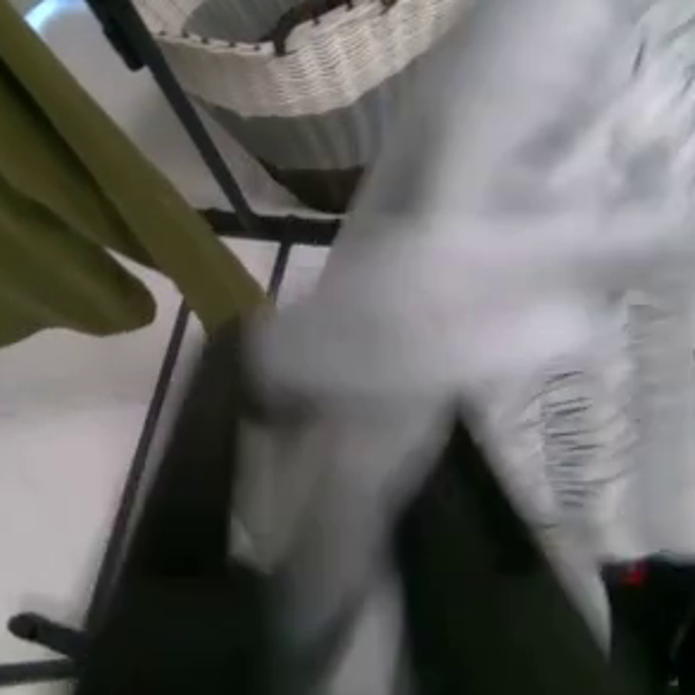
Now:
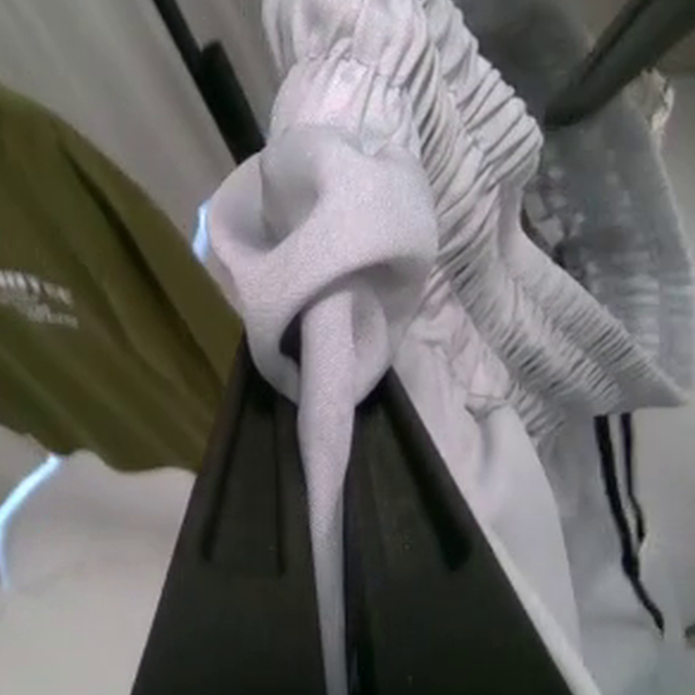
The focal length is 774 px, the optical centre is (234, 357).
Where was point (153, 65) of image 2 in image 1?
out of view
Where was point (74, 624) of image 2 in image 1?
out of view
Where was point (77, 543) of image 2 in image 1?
out of view
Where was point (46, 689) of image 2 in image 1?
out of view
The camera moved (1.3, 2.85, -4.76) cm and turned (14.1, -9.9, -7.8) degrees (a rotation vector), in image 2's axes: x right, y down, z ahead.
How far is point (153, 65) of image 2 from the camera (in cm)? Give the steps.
In image 1: out of view, so can't triangulate
Depth ≈ 155.9 cm
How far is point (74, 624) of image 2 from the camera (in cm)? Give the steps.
In image 1: out of view, so can't triangulate
Depth ≈ 135.0 cm
